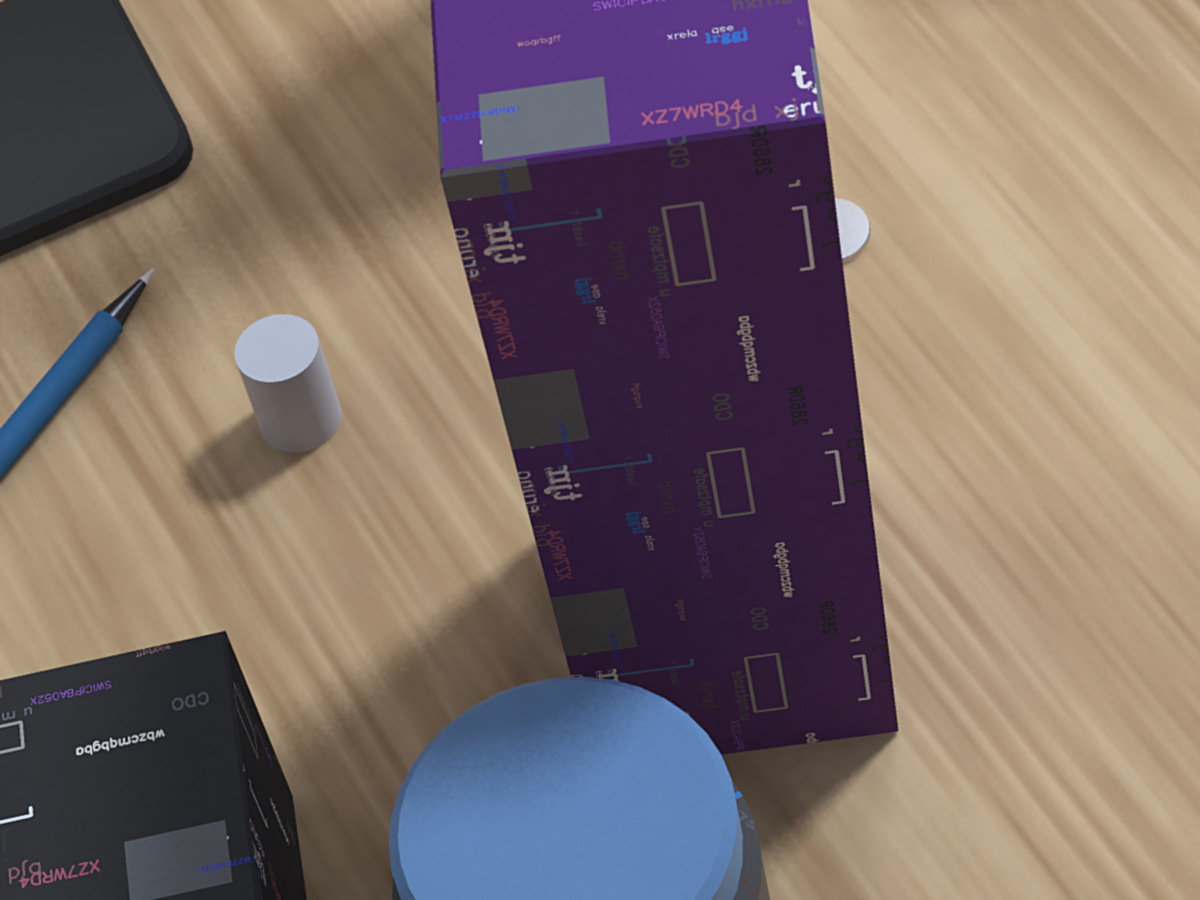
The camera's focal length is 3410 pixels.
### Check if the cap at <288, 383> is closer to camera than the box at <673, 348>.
Nope

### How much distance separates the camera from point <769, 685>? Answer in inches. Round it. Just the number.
27

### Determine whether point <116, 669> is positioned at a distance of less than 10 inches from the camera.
Nope

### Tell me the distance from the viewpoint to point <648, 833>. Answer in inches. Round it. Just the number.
24

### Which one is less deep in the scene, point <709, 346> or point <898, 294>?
point <709, 346>

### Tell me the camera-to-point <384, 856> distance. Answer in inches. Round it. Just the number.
28

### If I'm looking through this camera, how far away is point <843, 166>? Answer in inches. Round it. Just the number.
32

